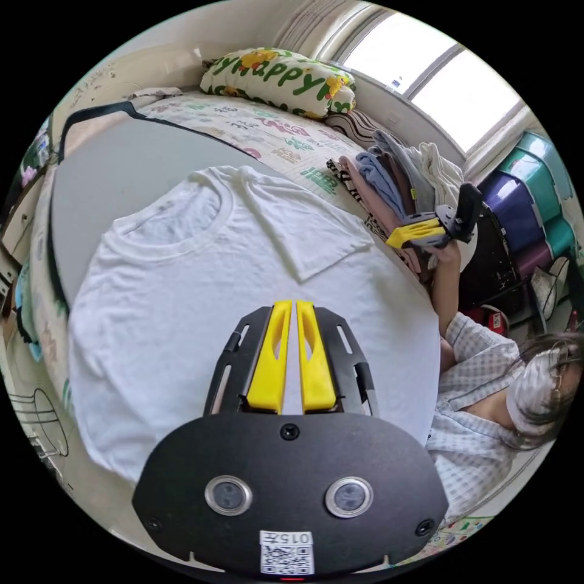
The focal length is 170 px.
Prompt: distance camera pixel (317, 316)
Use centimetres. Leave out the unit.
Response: 10.5

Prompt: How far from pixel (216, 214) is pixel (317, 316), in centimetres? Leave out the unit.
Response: 23.6

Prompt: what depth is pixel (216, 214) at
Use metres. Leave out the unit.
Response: 0.234

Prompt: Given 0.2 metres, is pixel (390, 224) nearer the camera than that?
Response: nope

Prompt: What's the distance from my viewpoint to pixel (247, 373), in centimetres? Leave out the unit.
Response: 7.0

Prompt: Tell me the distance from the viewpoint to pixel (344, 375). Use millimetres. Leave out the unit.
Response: 70

